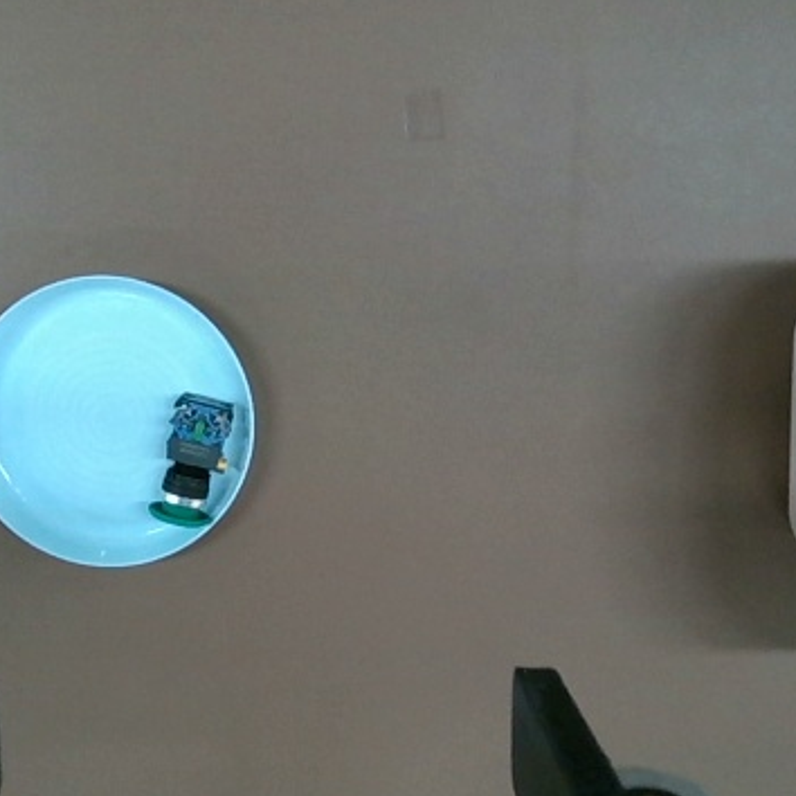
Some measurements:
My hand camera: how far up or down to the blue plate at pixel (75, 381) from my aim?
1.3 centimeters up.
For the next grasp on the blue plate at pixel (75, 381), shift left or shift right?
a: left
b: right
a
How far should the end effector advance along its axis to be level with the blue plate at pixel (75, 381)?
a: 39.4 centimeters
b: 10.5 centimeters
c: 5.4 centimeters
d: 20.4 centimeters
a
